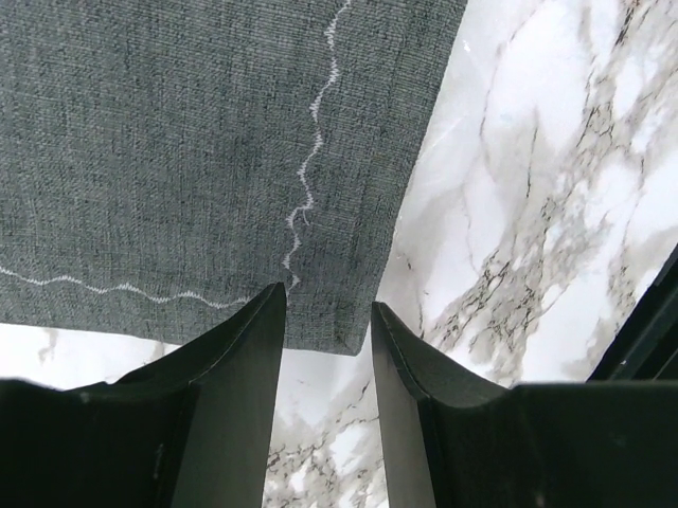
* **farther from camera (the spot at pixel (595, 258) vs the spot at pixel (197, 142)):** spot at pixel (595, 258)
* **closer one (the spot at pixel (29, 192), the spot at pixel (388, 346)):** spot at pixel (388, 346)
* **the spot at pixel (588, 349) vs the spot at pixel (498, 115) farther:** spot at pixel (588, 349)
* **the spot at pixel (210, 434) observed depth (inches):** 2.8
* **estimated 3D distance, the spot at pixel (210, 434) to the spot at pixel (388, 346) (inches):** 1.8
